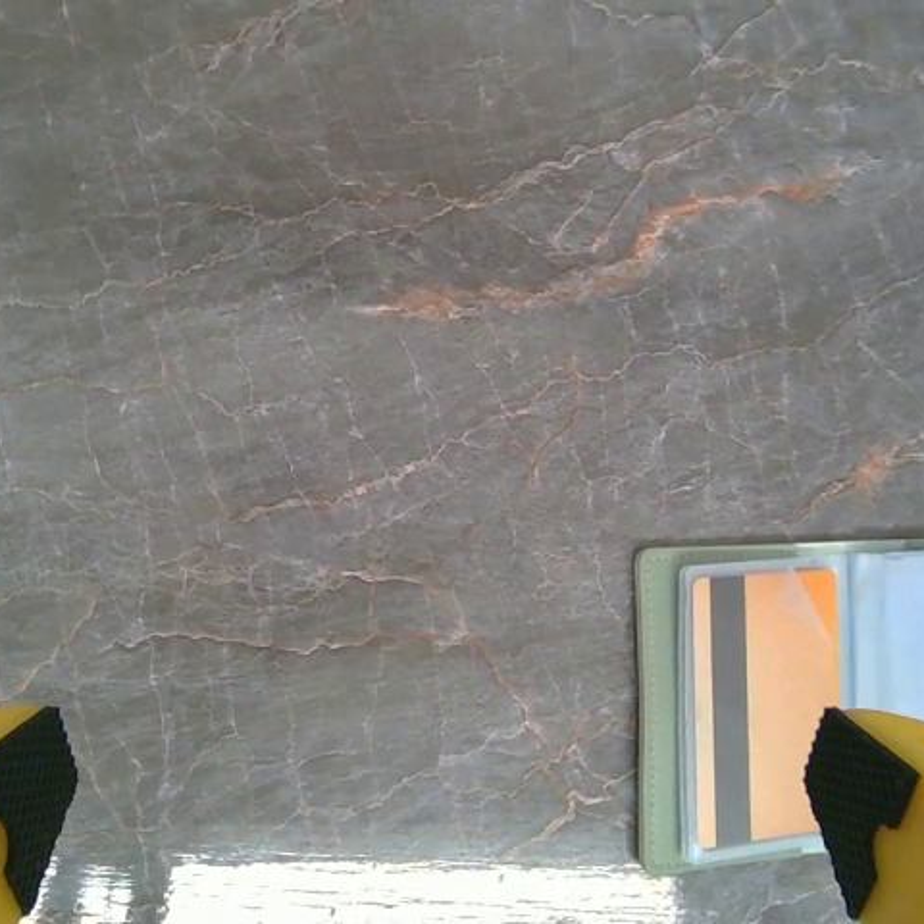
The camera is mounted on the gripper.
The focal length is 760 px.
> depth of the orange credit card
[cm]
The distance from the camera to the orange credit card is 24 cm.
> If you measured the orange credit card with a tape, what would you get along its longest side, in cm?
Lengthwise, the orange credit card comes in at around 9 cm.
